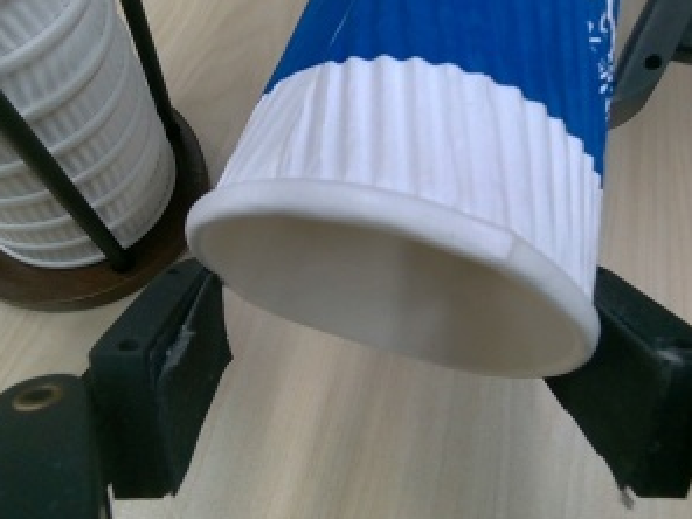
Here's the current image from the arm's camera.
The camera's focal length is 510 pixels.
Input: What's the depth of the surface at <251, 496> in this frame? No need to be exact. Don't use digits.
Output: Seventeen centimetres
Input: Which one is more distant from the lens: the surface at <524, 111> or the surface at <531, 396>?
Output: The surface at <531, 396>
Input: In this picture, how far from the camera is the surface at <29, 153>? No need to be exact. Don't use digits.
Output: Twelve centimetres
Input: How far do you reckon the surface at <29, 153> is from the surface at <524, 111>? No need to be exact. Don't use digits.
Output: Twelve centimetres
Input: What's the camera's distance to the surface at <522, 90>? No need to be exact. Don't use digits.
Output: Six centimetres
